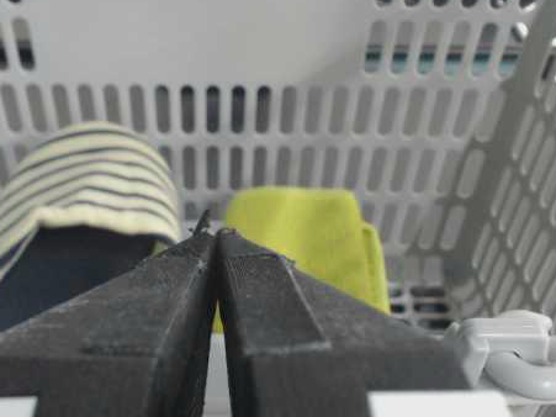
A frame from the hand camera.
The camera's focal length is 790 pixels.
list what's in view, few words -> gripper fingers, slotted plastic basket, yellow cloth, striped fabric item, light grey handle-like part
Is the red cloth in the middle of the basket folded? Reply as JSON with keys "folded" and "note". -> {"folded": true, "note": "The cloth in the middle is yellow, not red."}
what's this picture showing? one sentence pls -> A dark gripper reaches into a light grey slotted plastic basket holding a folded yellow cloth and a striped fabric item with a dark opening or panel.
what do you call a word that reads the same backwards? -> a palindrome
How much distance separates the camera from pixel <429, 140> in cm? -> It's roughly 49.9 cm from the lens.
What's the distance to the cloth @ <314, 238> from the camera position in cm? -> Maybe 43.5 cm.
